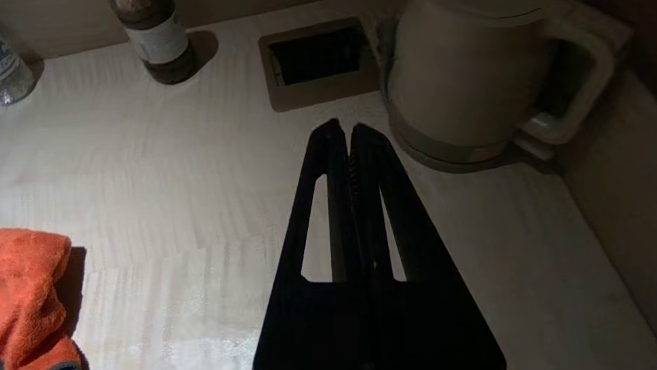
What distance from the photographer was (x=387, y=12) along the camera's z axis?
2.001 ft

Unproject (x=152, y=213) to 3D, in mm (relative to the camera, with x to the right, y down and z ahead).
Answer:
(-185, 30, 489)

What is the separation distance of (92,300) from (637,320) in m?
0.494

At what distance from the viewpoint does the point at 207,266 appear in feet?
1.501

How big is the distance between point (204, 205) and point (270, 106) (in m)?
0.143

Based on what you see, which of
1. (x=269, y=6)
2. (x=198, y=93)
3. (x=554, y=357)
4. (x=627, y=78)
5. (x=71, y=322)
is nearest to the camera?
(x=627, y=78)

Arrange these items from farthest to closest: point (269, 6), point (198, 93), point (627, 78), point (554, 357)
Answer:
point (269, 6) → point (198, 93) → point (554, 357) → point (627, 78)

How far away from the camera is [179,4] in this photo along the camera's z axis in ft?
1.933

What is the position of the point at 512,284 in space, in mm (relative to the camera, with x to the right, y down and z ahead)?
(167, 89, 433)

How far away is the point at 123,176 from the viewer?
515mm

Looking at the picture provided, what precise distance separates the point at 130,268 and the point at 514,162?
0.404 metres

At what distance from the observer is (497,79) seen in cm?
37.5

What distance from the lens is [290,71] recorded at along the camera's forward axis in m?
0.566

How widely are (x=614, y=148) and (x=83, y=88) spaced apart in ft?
1.943

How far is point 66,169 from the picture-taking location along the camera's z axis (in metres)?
0.524

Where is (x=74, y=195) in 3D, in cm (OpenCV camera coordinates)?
(-27.9, 1.2, 50.6)

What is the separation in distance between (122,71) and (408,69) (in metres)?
0.385

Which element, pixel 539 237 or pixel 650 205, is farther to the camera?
pixel 539 237

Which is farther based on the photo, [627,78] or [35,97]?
[35,97]

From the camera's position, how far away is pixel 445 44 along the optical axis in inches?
14.35

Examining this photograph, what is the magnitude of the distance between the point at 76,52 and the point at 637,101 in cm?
64.2

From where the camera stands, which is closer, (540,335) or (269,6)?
(540,335)

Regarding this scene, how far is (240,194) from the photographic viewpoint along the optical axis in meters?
0.494
